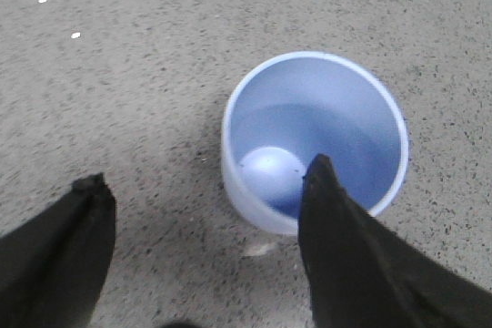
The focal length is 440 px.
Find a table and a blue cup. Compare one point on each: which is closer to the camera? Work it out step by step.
Table: pixel (61, 74), depth ≈ 30.8 cm
Blue cup: pixel (315, 138), depth ≈ 26.5 cm
Compare the depths: 26.5 < 30.8
Answer: blue cup
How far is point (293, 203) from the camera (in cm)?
28.4
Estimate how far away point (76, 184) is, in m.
0.100
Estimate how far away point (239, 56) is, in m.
0.320
